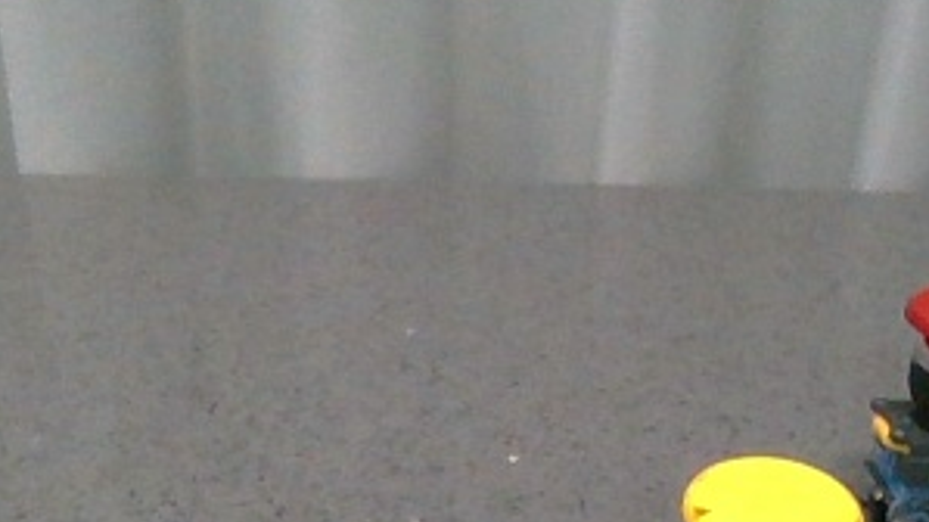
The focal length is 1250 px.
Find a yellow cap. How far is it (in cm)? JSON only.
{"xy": [772, 517], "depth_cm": 26.6}
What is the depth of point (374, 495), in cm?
40.8
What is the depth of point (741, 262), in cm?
59.0
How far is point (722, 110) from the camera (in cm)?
67.9
